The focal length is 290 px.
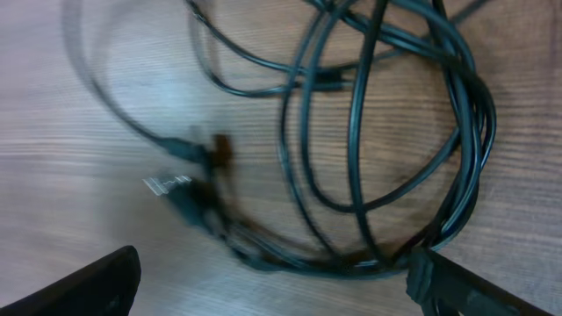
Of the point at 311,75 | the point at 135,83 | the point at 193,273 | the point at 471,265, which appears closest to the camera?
the point at 471,265

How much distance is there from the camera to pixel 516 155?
0.413ft

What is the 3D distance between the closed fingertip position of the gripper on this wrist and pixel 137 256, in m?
0.05

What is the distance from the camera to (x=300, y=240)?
6.22 inches

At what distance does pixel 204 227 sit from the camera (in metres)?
0.17

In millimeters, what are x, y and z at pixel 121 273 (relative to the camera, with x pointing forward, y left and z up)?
(84, 47, -35)

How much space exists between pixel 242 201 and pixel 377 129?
0.284 feet

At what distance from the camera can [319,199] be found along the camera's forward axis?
0.15 m

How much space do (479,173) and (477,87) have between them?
0.123ft

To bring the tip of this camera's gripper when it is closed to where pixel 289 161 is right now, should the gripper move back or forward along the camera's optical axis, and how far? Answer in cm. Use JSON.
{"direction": "forward", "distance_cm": 6.8}

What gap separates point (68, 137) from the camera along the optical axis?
0.23m

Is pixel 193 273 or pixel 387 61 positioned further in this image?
pixel 193 273

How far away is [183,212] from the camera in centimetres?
17.2

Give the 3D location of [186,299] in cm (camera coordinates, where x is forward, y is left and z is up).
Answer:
(18.2, 5.9, -9.2)

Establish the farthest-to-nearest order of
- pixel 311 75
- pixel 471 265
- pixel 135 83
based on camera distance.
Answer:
pixel 135 83
pixel 311 75
pixel 471 265

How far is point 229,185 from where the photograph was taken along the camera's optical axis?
6.90 inches

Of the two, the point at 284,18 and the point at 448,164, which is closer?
the point at 448,164

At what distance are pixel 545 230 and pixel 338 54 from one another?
12.5 cm

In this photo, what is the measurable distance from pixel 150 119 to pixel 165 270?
10.4 centimetres

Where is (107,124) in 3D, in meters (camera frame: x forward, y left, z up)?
(0.214, 0.129, 0.025)

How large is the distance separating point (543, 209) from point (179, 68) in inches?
8.34

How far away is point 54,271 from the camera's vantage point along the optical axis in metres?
0.23

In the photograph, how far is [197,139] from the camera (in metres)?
0.18

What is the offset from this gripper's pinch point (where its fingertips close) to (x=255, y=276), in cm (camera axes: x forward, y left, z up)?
(7.2, 1.3, -3.5)

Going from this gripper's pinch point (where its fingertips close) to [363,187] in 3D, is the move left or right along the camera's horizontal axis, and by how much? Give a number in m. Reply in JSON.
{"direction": "right", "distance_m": 0.045}

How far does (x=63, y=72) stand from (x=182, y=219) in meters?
0.17

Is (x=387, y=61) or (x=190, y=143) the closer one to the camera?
(x=387, y=61)
